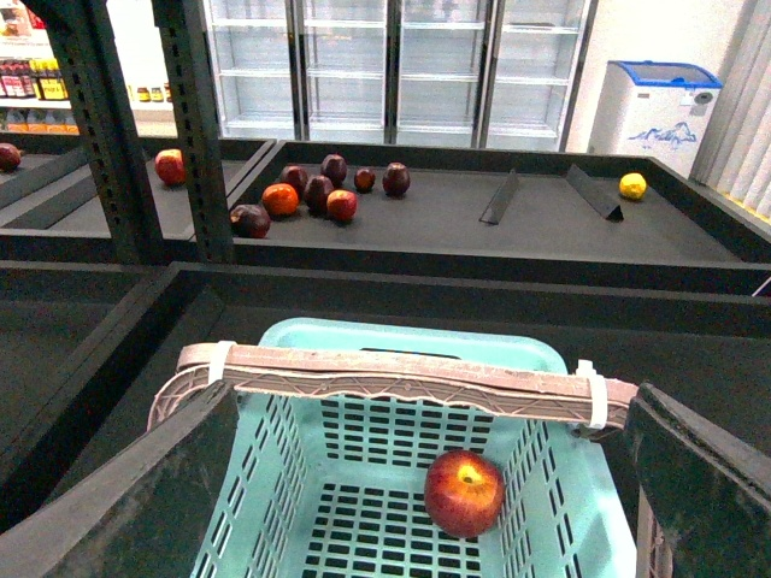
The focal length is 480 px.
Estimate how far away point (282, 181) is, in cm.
130.0
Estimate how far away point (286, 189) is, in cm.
121.0
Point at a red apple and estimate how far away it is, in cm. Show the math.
Position in the image: (464, 484)
Edges: (449, 533), (476, 454)
Apparent size = √((476 − 449)² + (533 − 454)²) = 83 px
Actual size ≈ 8.0 cm
Depth = focal length × actual size ÷ apparent size = 480 × 8.0 ÷ 83 = 46.3 cm
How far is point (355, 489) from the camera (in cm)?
53.8
